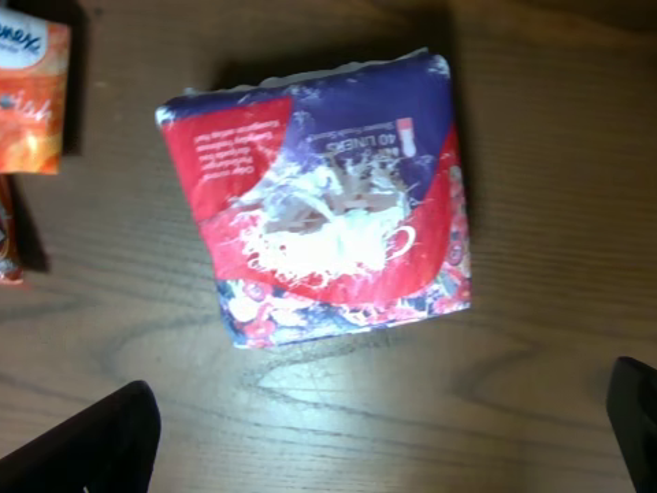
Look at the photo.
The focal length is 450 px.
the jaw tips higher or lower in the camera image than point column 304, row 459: higher
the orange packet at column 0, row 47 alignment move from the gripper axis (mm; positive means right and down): -165, -70
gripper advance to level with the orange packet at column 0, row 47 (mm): 141
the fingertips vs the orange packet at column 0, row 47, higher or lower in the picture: lower
